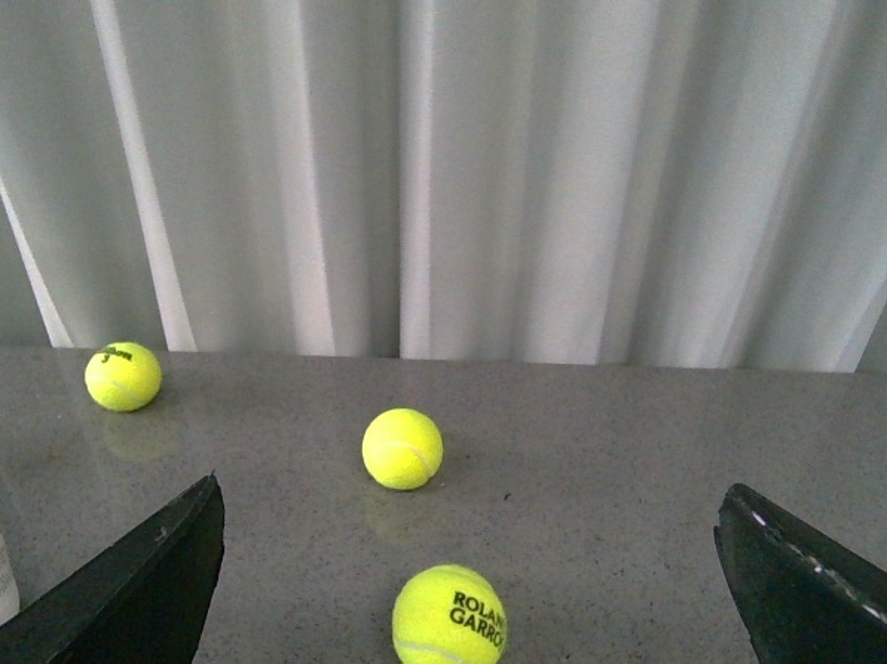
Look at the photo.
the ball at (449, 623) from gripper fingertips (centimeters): 26.1
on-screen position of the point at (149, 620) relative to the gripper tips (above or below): below
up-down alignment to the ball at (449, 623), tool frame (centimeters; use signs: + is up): -22.1
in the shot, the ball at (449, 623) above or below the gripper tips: below
